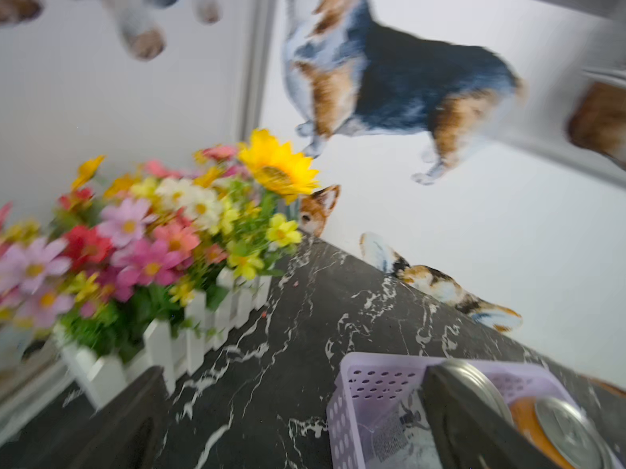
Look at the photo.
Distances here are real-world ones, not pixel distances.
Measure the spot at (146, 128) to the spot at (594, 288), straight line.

Around 63.2 cm

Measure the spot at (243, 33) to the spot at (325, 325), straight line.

Around 40.4 cm

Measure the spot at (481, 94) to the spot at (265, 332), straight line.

Around 40.0 cm

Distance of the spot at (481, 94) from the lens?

Around 35.4 cm

